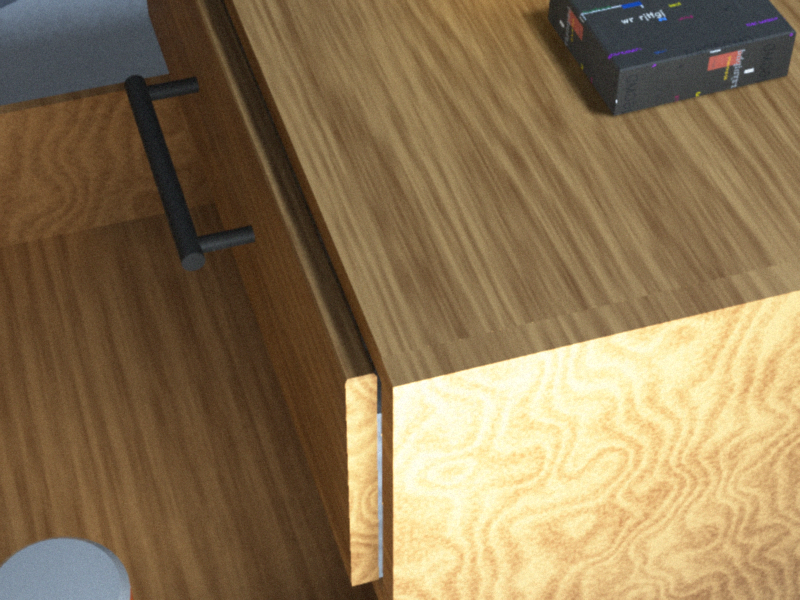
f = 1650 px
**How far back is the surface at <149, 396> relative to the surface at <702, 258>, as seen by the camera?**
34.3 cm

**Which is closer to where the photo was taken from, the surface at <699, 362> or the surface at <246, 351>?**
the surface at <699, 362>

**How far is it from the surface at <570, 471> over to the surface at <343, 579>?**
26.3 cm

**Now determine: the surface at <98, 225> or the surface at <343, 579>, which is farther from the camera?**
the surface at <98, 225>

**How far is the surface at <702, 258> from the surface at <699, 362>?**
4.0 cm

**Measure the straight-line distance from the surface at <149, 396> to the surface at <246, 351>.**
6.5 cm

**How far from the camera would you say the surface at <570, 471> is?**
65.3 cm

